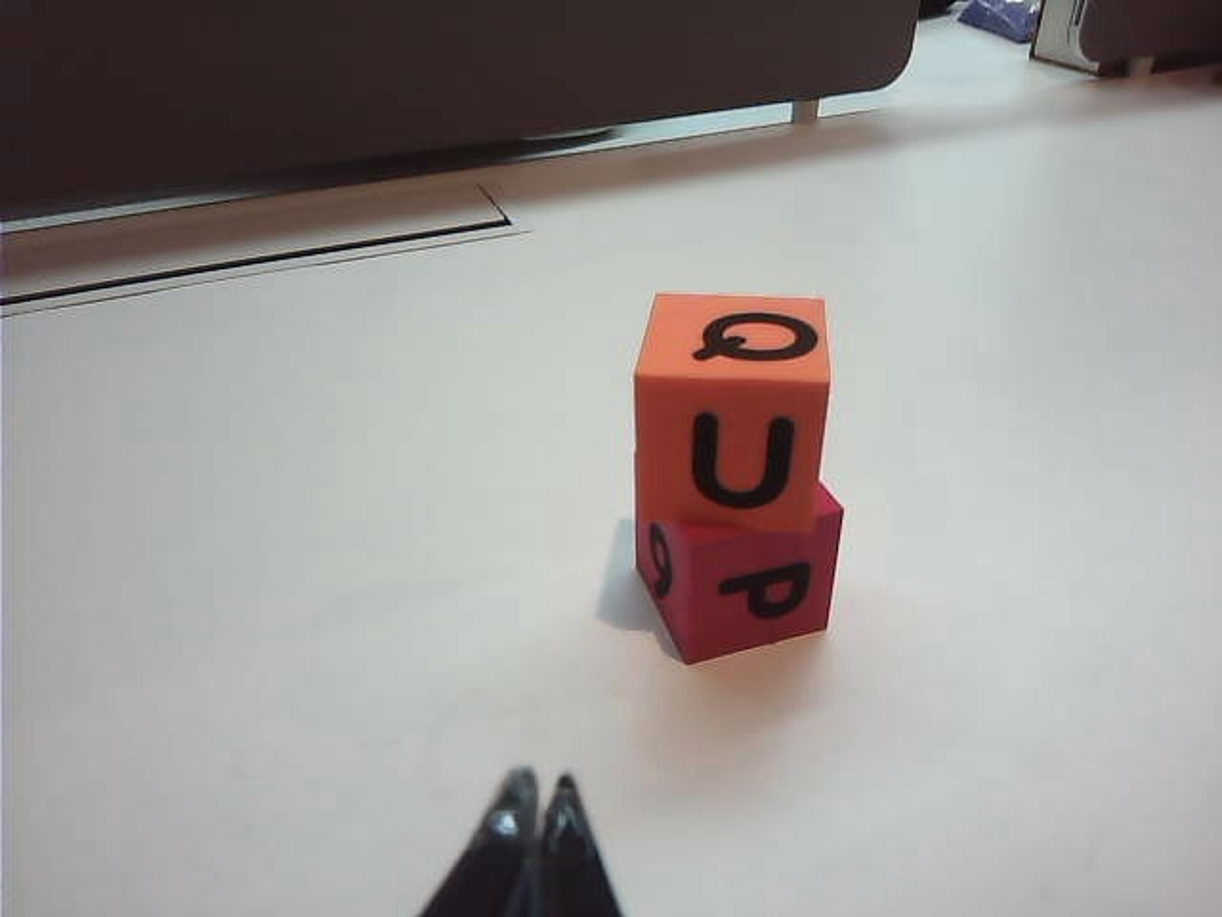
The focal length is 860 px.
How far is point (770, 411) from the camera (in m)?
0.232
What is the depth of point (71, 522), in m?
0.352
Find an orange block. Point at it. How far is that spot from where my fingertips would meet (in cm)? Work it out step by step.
Where the fingertips would meet: pixel (542, 808), depth: about 9.5 cm
Orange block: pixel (732, 411), depth: about 23.3 cm
Forward = object depth - fingertip depth = 23.3 - 9.5 = 13.8 cm
Right of the fingertips: about 3.8 cm
Down from the fingertips: about -5.1 cm
Distance = sqrt(forward^2 + right^2 + down^2) = sqrt(13.8^2 + 3.8^2 + (-5.1)^2) = 15.2 cm
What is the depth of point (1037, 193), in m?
0.639
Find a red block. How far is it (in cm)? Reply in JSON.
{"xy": [743, 572], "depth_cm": 26.4}
